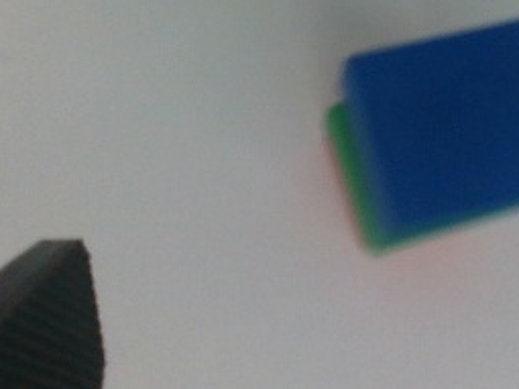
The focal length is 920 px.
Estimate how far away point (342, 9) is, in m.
0.405
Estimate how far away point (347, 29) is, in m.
0.402
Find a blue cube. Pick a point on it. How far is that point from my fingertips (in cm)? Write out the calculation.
Where the fingertips would meet: at (405, 293), depth ≈ 11.9 cm
Blue cube: at (440, 119), depth ≈ 25.5 cm
Forward = object depth - fingertip depth = 25.5 - 11.9 = 13.6 cm
Right of the fingertips ≈ 1.4 cm
Down from the fingertips ≈ -1.5 cm
Straight-line distance = √(forward² + right² + down²) = √(13.6² + 1.4² + (-1.5)²) = 13.8 cm
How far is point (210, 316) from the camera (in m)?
0.378
